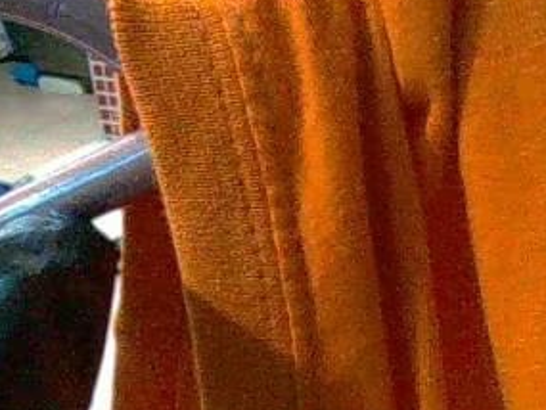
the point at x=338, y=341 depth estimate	3.7 in
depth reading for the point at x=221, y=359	3.7 in
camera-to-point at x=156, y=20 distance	3.6 in
